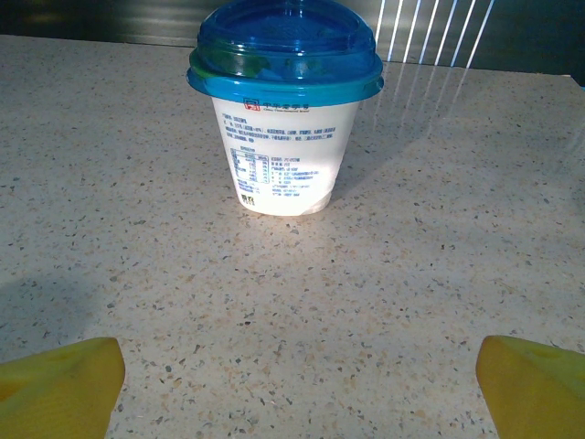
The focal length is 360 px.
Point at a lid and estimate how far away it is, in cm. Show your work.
Pixel: (291, 43)
Edge pixels: (194, 50), (374, 50)
Size in the image = 374 - 194 = 180 px
Actual size ~ 8.9 cm
Distance from the camera = focal length * actual size / size in the image = 360 * 8.9 / 180 = 17.8 cm
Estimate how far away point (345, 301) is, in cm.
19.8
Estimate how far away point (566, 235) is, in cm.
23.7
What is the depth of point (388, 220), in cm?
24.2
